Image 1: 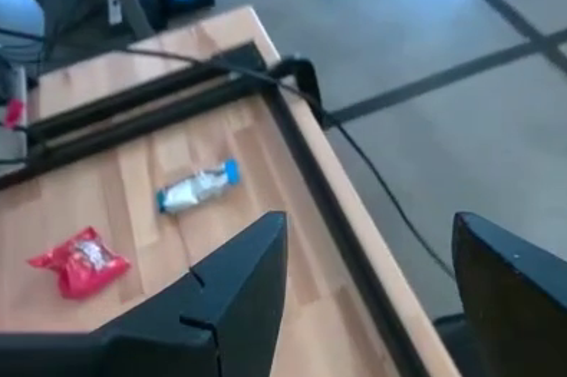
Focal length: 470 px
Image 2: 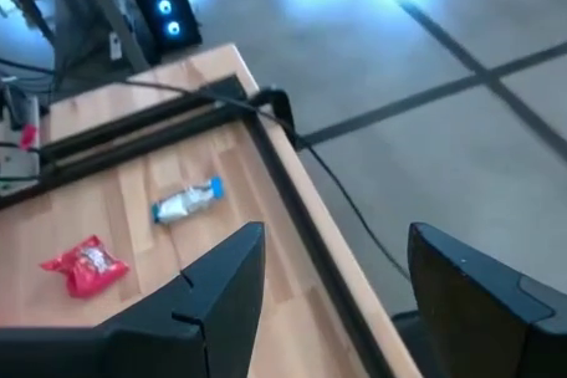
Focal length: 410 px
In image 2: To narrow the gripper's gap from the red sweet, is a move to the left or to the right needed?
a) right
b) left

b) left

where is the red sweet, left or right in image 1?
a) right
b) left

b) left

